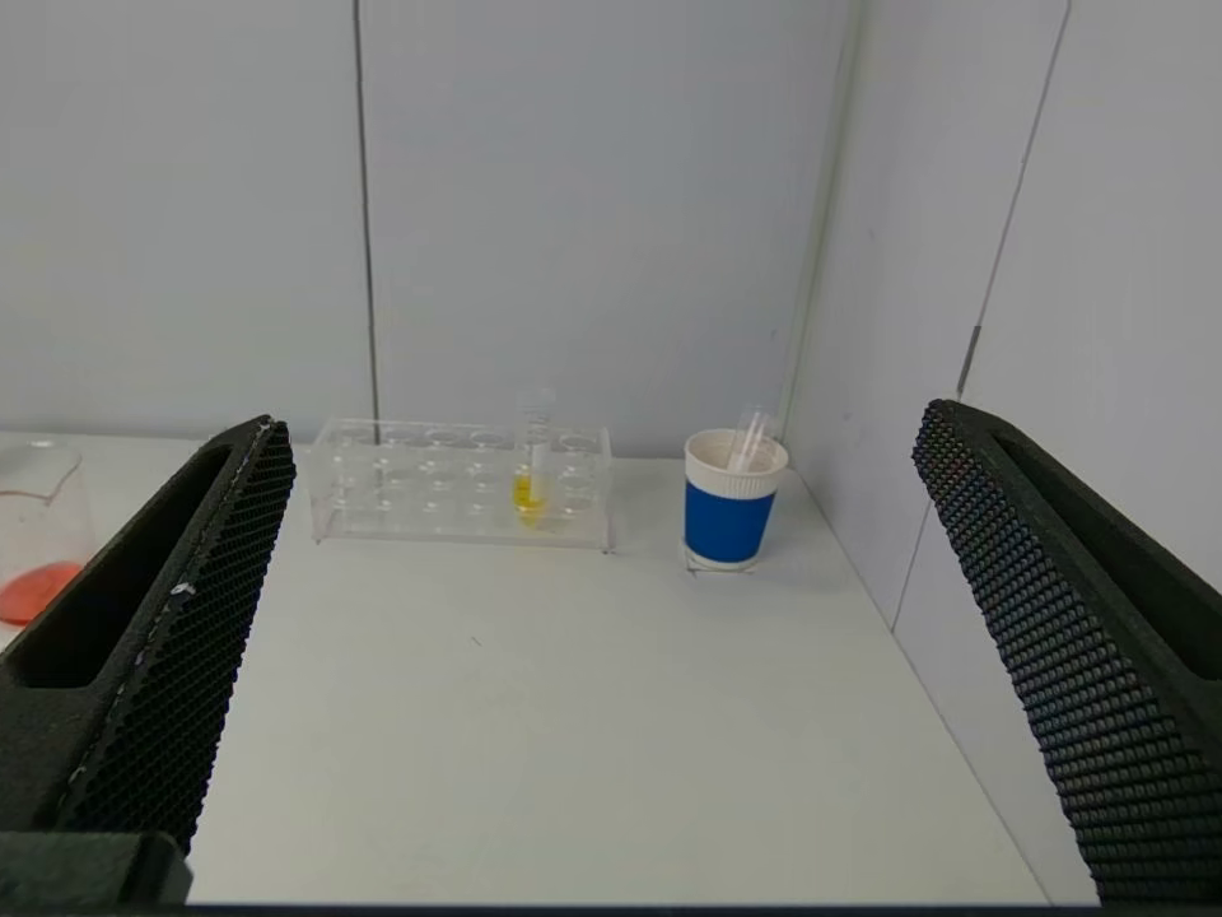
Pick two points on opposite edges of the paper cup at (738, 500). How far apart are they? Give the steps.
Actual size: about 6.4 cm
Edge pixels: (685, 499), (773, 501)
Apparent size = sqrt((773 - 685)^2 + (501 - 499)^2) = 88 px
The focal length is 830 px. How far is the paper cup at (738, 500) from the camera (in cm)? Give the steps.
Depth = focal length * actual size / apparent size = 830 * 6.4 / 88 = 60.4 cm
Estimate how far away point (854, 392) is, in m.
0.670
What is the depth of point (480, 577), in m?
0.627
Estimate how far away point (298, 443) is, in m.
0.829
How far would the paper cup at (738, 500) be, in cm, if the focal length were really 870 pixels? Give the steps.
Depth = focal length * actual size / apparent size = 870 * 6.4 / 88 = 63.3 cm
